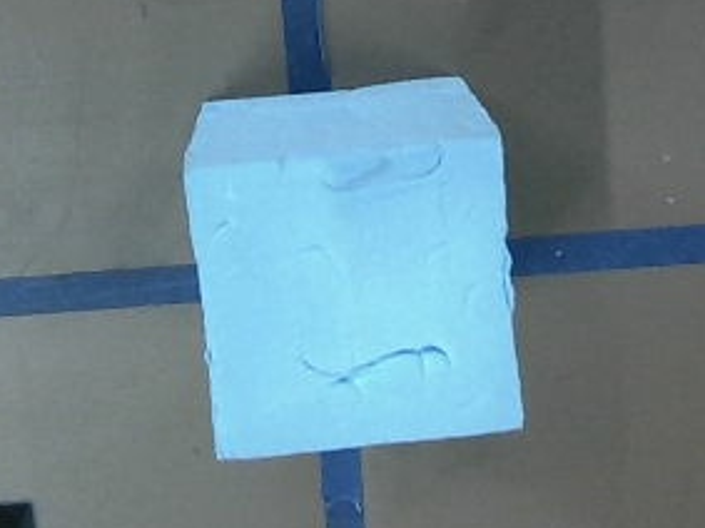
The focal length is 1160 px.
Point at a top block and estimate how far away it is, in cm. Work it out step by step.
Pixel: (345, 210)
Edges: (200, 283), (507, 251)
Size in pixels = √((507 − 200)² + (283 − 251)²) = 309 px
Actual size ≈ 5.7 cm
Depth = focal length × actual size ÷ size in pixels = 1160 × 5.7 ÷ 309 = 21.4 cm
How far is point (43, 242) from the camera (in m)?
0.28
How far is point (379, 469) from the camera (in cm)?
28.9
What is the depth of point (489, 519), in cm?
29.2
